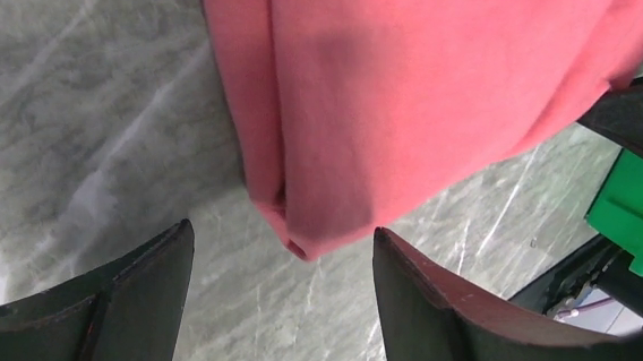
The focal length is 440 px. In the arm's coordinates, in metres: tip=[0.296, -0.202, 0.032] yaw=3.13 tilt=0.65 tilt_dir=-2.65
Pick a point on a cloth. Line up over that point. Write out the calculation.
Cloth: at (400, 49)
Spot straight below the gripper: (264, 216)
Offset right in the picture ≈ 0.032 m
Offset up in the picture ≈ 0.060 m
Picture right, in the arm's axes = (cos(yaw), sin(yaw)) = (cos(3.13), sin(3.13)) = (-1.000, 0.012)
Picture up, in the arm's axes = (-sin(yaw), cos(yaw)) = (-0.012, -1.000)
Move = offset right × picture right + offset up × picture up = 0.032 × (-1.000, 0.012) + 0.060 × (-0.012, -1.000) = (-0.033, -0.060) m
Target = tip + move = (0.296, -0.202) + (-0.033, -0.060) = (0.263, -0.262) m
Length of the move = √((-0.033)² + (-0.060)²) = 0.068 m
Lined up before the move (within 0.02 m)? 0.068 ≥ 0.02, so no
